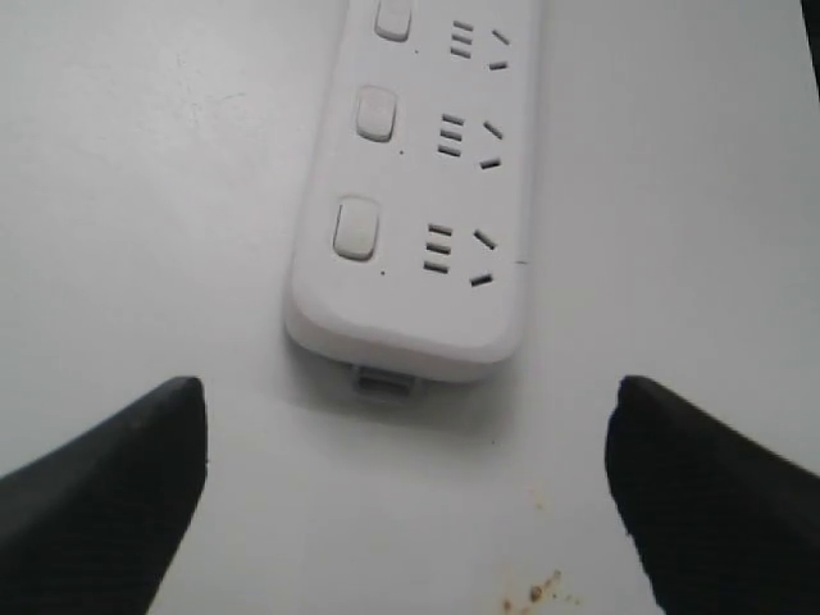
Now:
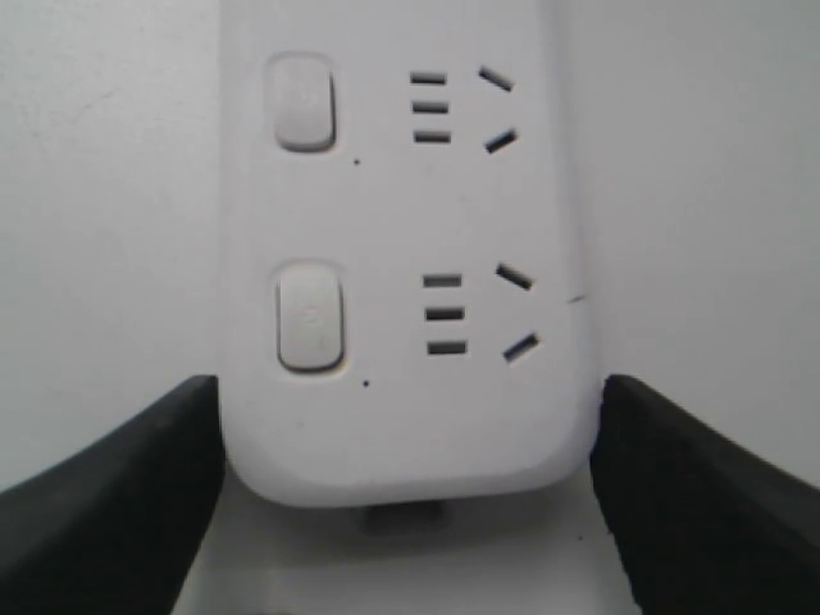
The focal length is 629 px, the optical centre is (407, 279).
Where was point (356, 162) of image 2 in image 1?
[401, 152]
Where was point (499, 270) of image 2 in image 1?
[475, 234]
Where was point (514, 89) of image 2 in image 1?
[503, 138]
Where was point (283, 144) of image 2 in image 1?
[359, 131]
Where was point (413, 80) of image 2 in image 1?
[443, 118]
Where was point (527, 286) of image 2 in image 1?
[491, 247]
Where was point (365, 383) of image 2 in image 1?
[382, 273]
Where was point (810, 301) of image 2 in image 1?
[682, 337]
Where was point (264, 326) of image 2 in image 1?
[328, 225]
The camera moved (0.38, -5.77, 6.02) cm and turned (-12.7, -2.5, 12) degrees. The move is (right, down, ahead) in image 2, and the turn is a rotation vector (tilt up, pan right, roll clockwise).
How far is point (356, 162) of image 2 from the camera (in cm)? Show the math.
Same point in image 1: (401, 152)
Lens distortion: small
With the camera's turn undone = (401, 152) rotated by (12.7, 2.5, -12) degrees = (385, 0)
Disparity in y = 0 - 162 = -162 px
Pixels from centre = 0 - 279 = -279 px
Depth = (focal length * move down - pixels from centre * move ahead) / disparity = (629 * (-5.77) - (-279) * 6.02) / (-162) = (-3629.33 - (-1679.58)) / (-162) = -1949.75 / (-162) = 12.0 cm
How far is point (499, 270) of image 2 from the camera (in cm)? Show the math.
Same point in image 1: (475, 234)
Lens distortion: small
With the camera's turn undone = (475, 234) rotated by (12.7, 2.5, -12) degrees = (480, 72)
Disparity in y = 72 - 270 = -198 px
Pixels from centre = 72 - 279 = -207 px
Depth = (focal length * move down - pixels from centre * move ahead) / disparity = (629 * (-5.77) - (-207) * 6.02) / (-198) = (-3629.33 - (-1246.14)) / (-198) = -2383.19 / (-198) = 12.0 cm
